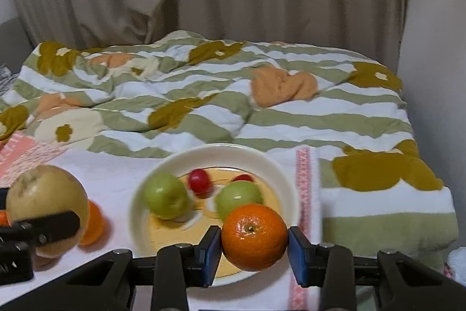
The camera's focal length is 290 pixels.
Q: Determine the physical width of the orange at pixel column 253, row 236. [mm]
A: 30 mm
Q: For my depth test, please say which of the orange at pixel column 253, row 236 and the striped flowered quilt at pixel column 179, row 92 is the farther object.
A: The striped flowered quilt
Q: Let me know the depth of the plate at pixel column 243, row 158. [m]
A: 0.379 m
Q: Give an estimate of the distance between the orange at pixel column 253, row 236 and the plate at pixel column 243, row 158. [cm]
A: 26.0 cm
